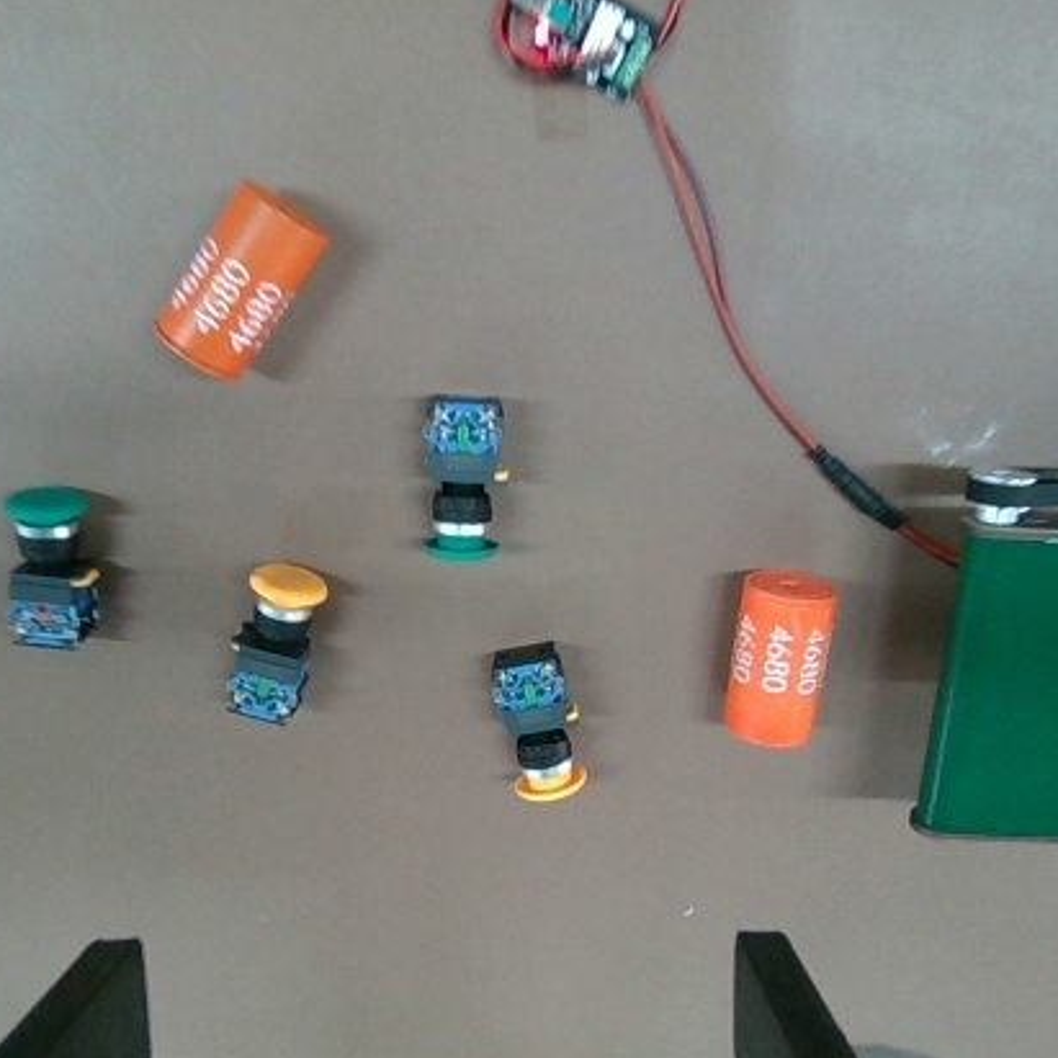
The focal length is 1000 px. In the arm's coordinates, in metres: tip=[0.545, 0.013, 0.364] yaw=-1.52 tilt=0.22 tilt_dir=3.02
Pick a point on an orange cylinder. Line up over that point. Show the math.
Orange cylinder: pixel (258, 253)
Where the gripper would land: (515, 489)
Gap right in the picture ≈ -0.108 m
Gap up in the picture ≈ 0.116 m
Picture right, in the arm's axes = (cos(yaw), sin(yaw)) = (cos(-1.52), sin(-1.52)) = (0.051, -0.999)
Picture up, in the arm's axes = (-sin(yaw), cos(yaw)) = (0.999, 0.051)
Move = gap right * picture right + gap up * picture up = -0.108 * (0.051, -0.999) + 0.116 * (0.999, 0.051) = (0.110, 0.114) m
Goal = tip + move = (0.545, 0.013) + (0.110, 0.114) = (0.655, 0.127) m
Length of the move = sqrt(0.110^2 + 0.114^2) = 0.158 m
Lined up to begin with (within 0.02 m)? 0.158 >= 0.02, so no
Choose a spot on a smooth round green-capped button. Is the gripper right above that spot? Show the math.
Smooth round green-capped button: pixel (34, 505)
Where the gripper would land: (515, 489)
Gap right in the picture ≈ -0.236 m
Gap up in the picture ≈ 0.000 m
Picture right, in the arm's axes = (cos(yaw), sin(yaw)) = (cos(-1.52), sin(-1.52)) = (0.051, -0.999)
Picture up, in the arm's axes = (-sin(yaw), cos(yaw)) = (0.999, 0.051)
Move = gap right * picture right + gap up * picture up = -0.236 * (0.051, -0.999) + 0.000 * (0.999, 0.051) = (-0.012, 0.236) m
Goal = tip + move = (0.545, 0.013) + (-0.012, 0.236) = (0.533, 0.249) m
Length of the move = sqrt((-0.012)^2 + 0.236^2) = 0.236 m
Lined up (within 0.02 m)? 0.236 >= 0.02, so no
